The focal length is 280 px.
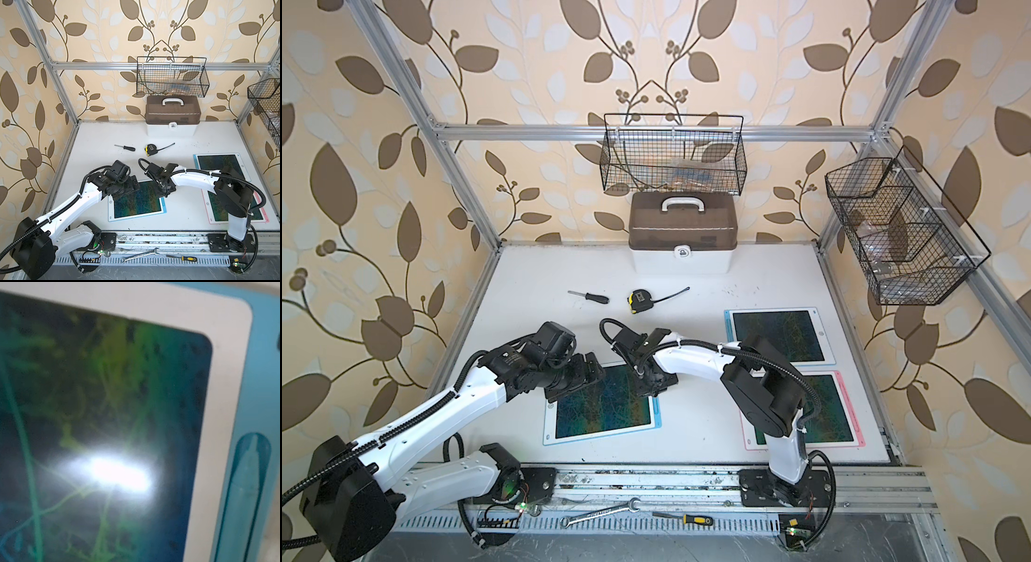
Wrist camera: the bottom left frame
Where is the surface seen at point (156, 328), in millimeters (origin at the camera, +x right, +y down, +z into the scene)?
(5, -21, 75)

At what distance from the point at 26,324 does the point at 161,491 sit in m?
0.053

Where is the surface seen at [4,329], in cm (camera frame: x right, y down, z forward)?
(-3.2, -2.1, 8.6)

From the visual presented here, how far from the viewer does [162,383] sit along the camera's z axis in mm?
77

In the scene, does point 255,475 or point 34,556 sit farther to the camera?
point 34,556

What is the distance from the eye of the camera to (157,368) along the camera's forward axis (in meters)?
0.076

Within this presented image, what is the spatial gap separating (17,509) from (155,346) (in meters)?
0.063

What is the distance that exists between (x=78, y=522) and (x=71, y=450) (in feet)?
0.075

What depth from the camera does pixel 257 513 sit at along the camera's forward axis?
3.25 inches

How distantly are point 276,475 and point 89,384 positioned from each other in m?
0.059

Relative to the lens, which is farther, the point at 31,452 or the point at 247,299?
the point at 31,452

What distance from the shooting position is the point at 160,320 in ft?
0.243

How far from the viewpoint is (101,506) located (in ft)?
0.298

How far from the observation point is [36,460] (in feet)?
0.300

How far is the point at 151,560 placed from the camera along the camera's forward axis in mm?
94

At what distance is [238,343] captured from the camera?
7.0cm

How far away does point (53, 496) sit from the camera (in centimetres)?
9.3

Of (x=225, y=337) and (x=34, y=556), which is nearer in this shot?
(x=225, y=337)

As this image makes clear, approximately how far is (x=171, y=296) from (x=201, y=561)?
3.00 inches

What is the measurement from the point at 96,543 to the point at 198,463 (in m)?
0.043

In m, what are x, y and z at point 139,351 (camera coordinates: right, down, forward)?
(0.001, -0.016, 0.077)
